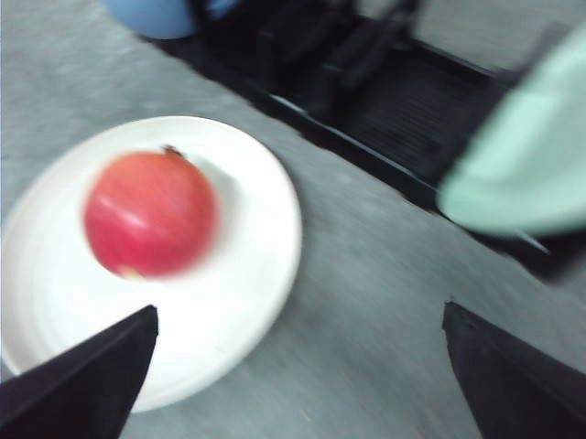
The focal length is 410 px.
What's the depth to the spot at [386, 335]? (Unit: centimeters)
Around 24.9 cm.
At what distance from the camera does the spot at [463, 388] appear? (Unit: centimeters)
Around 10.4 cm.
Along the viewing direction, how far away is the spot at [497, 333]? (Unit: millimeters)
Around 101 mm.
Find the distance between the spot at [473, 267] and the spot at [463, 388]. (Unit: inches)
Around 6.8 in.
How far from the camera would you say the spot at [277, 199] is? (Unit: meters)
Around 0.276 m.
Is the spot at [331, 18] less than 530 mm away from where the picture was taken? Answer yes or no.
Yes.
